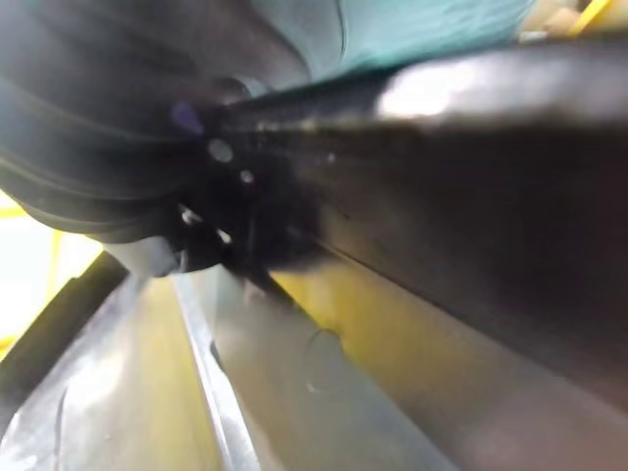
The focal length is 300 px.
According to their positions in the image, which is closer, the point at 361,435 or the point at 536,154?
the point at 536,154

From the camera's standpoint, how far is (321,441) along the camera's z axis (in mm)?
58

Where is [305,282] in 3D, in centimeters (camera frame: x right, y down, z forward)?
(-0.1, 0.7, 6.1)

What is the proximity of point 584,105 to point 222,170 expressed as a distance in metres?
0.056

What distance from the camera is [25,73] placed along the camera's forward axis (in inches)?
1.02

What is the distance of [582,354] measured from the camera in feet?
0.080

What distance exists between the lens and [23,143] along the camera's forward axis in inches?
1.22

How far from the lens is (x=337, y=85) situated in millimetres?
44

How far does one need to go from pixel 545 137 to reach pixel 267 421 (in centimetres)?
7.6

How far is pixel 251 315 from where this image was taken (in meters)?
0.060

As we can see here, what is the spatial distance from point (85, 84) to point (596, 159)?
46mm

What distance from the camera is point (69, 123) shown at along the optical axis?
32 mm

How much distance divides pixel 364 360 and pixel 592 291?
0.028 metres

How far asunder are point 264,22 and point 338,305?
4.3cm

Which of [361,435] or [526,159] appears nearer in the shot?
[526,159]

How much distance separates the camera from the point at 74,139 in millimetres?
35

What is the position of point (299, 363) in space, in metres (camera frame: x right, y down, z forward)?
(-0.002, 0.020, 0.053)

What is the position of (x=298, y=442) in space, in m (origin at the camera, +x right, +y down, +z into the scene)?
(-0.002, 0.040, 0.061)

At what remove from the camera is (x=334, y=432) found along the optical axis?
5.4 cm

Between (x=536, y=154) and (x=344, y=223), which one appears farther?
(x=344, y=223)
